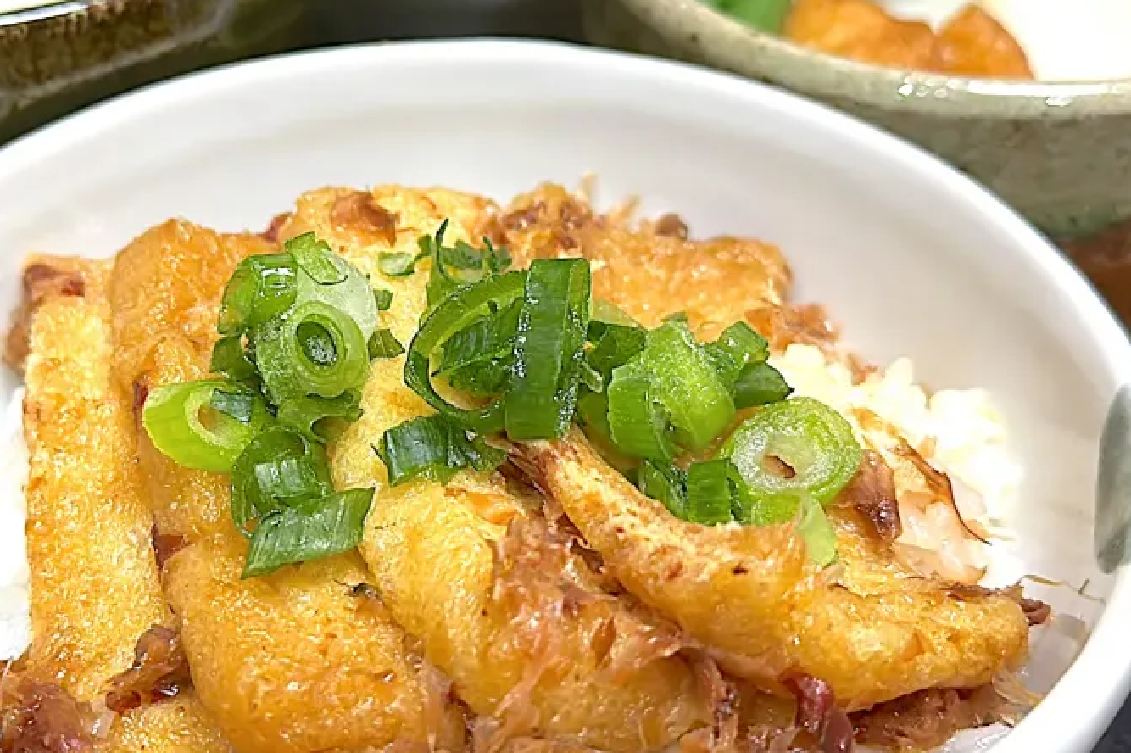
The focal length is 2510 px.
Q1. What size is the sliced green onion at (548,350) along its longest edge, in millimeters? Format: JSON
A1. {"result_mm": 17}

